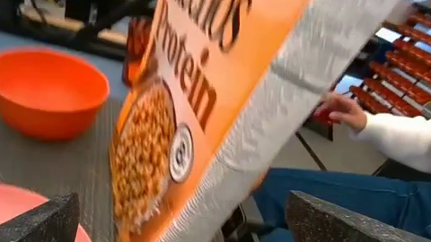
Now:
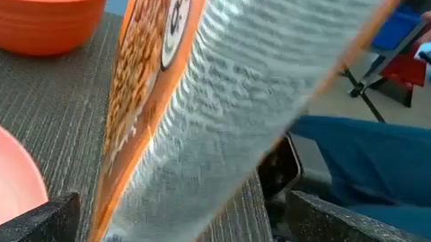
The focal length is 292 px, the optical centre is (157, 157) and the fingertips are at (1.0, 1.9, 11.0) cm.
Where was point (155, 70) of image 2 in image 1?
[166, 177]
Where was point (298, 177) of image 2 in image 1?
[243, 222]
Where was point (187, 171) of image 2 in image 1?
[193, 233]
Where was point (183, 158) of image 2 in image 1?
[191, 228]
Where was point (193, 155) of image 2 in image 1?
[197, 227]
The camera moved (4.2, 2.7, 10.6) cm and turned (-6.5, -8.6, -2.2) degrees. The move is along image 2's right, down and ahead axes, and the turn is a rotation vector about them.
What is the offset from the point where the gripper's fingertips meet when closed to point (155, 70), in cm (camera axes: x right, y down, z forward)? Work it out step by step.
Match in image 1: (166, 177)
Lens distortion: small
Without the rotation = (166, 177) rotated by (6.5, 8.6, 2.2) degrees = (210, 145)
Parallax in y = 145 - 70 = 75 px
Pixels from centre = 145 - 157 = -12 px
Depth = (focal length * move down - pixels from centre * move ahead) / parallax = (292 * 2.7 - (-12) * 10.6) / 75 = (788.4 - (-127.2)) / 75 = 915.6 / 75 = 12.2 cm
Right of the camera = (x - centre x) * depth / focal length = (155 - 157) * 12.2 / 292 = -0.1 cm
Down from the camera = (y - centre y) * depth / focal length = (70 - 157) * 12.2 / 292 = -3.6 cm
Offset = (right, down, depth) - fingertips = (-0.1, -3.6, 12.2) - (1.0, 1.9, 11.0) = (-1.1, -5.5, 1.2) cm
Between the fingers? no
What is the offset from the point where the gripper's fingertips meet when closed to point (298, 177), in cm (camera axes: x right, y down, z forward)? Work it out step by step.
Match in image 1: (243, 222)
Lens distortion: small
Without the rotation = (243, 222) rotated by (6.5, 8.6, 2.2) degrees = (289, 195)
Parallax in y = 195 - 177 = 18 px
Pixels from centre = 195 - 157 = 38 px
Depth = (focal length * move down - pixels from centre * move ahead) / parallax = (292 * 2.7 - 38 * 10.6) / 18 = (788.4 - 402.8) / 18 = 385.6 / 18 = 21.4 cm
Right of the camera = (x - centre x) * depth / focal length = (298 - 157) * 21.4 / 292 = 10.3 cm
Down from the camera = (y - centre y) * depth / focal length = (177 - 157) * 21.4 / 292 = 1.5 cm
Offset = (right, down, depth) - fingertips = (10.3, 1.5, 21.4) - (1.0, 1.9, 11.0) = (9.3, -0.4, 10.4) cm
Between the fingers? no
